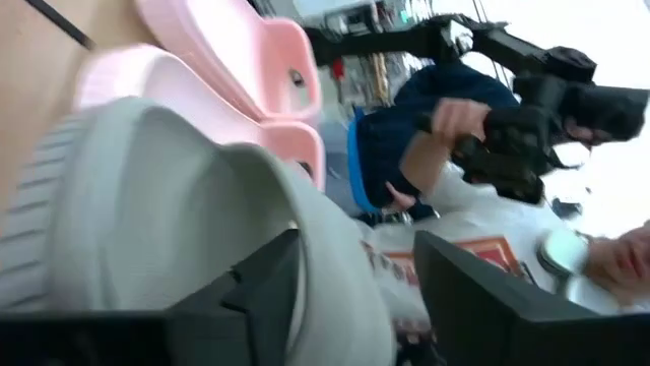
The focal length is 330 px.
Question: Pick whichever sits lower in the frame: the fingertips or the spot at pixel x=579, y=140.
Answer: The fingertips

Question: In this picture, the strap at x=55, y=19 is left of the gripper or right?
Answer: Left

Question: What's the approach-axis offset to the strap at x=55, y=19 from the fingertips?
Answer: About 20.8 cm

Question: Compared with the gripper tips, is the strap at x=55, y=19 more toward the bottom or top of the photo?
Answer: Top

